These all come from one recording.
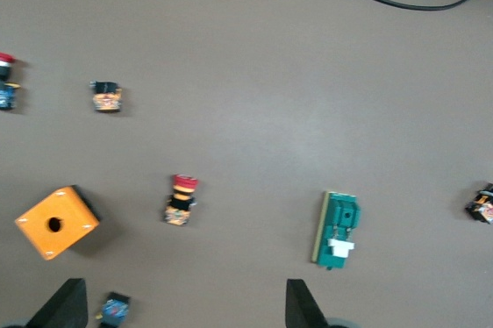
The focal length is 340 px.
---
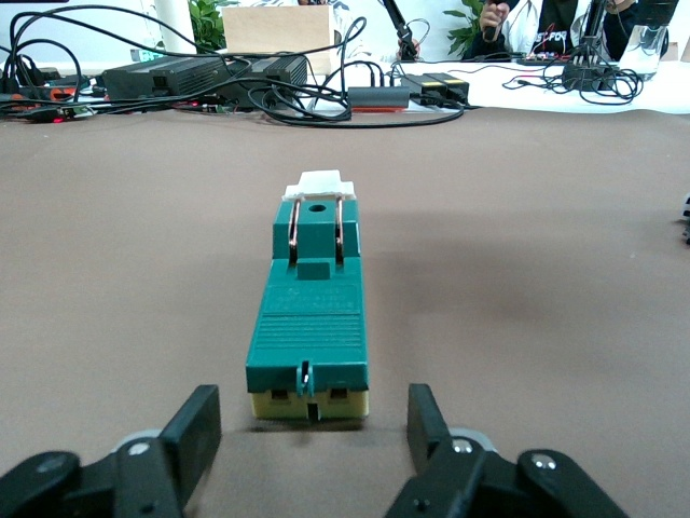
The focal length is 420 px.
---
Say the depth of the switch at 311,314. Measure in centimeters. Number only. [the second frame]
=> 16.5
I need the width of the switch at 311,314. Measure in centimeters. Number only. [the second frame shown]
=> 4.3
